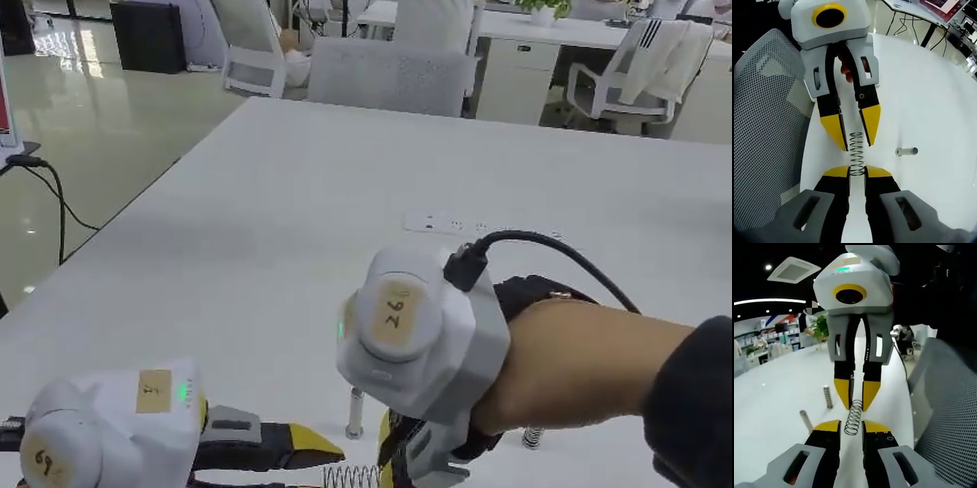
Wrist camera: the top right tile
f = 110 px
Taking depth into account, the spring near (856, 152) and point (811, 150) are 0.09 meters apart.
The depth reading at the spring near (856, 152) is 0.19 meters.
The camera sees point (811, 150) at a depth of 0.19 meters.
